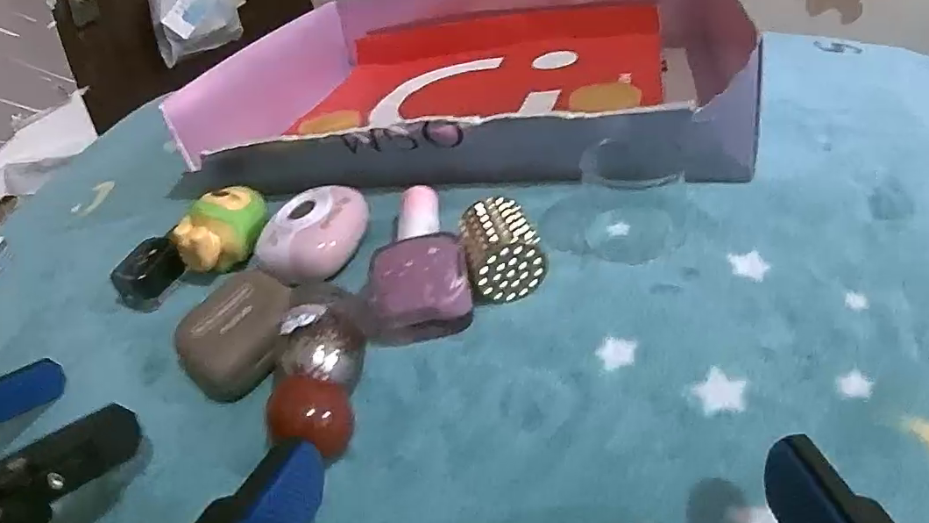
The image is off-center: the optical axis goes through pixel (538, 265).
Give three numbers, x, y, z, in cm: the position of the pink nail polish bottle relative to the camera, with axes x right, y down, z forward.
(-3.9, 0.2, 17.1)
